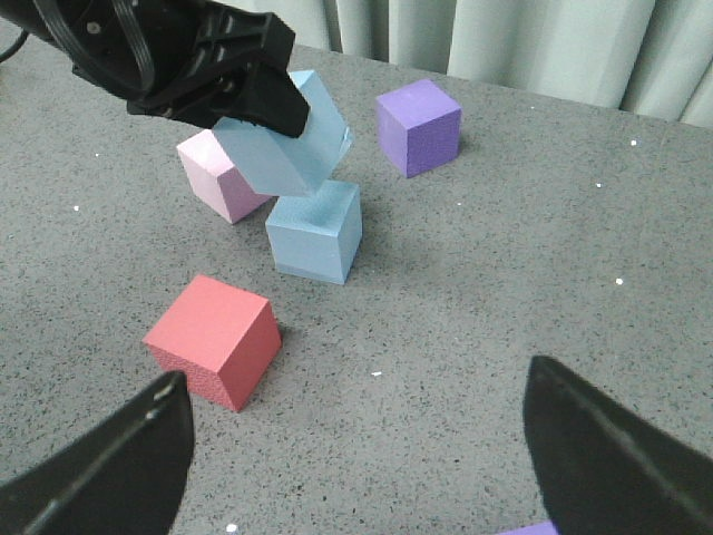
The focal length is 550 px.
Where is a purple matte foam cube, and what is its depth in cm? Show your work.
Pixel: (417, 116)
Edge pixels: (404, 86), (436, 167)
Apparent size = √((436 − 404)² + (167 − 86)²) = 87 px
Real size ≈ 8.3 cm
Depth = focal length × real size ÷ apparent size = 550 × 8.3 ÷ 87 = 52.5 cm
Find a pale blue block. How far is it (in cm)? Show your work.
Pixel: (279, 164)
Edge pixels: (241, 173), (337, 110)
Apparent size = √((337 − 241)² + (173 − 110)²) = 115 px
Real size ≈ 7.8 cm
Depth = focal length × real size ÷ apparent size = 550 × 7.8 ÷ 115 = 37.3 cm
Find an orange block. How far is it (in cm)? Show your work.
Pixel: (216, 334)
Edge pixels: (169, 309), (265, 367)
Apparent size = √((265 − 169)² + (367 − 309)²) = 112 px
Real size ≈ 8.0 cm
Depth = focal length × real size ÷ apparent size = 550 × 8.0 ÷ 112 = 39.3 cm
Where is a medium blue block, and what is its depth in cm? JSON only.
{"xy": [313, 231], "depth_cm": 41.3}
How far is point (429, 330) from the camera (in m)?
0.423
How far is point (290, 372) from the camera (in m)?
0.406
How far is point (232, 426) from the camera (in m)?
0.382
